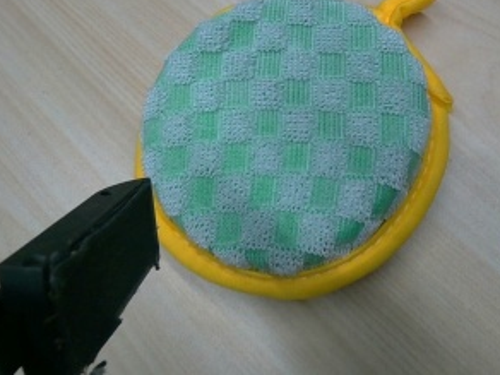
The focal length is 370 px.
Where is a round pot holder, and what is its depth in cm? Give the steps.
Pixel: (293, 148)
Opposite edges: (136, 159), (447, 133)
Size in the image = sqrt((447 - 136)^2 + (159 - 133)^2) = 312 px
True size: about 11.3 cm
Distance from the camera = focal length * true size / size in the image = 370 * 11.3 / 312 = 13.4 cm
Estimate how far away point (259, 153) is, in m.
0.126
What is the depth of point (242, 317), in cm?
14.1
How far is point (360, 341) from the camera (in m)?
0.135
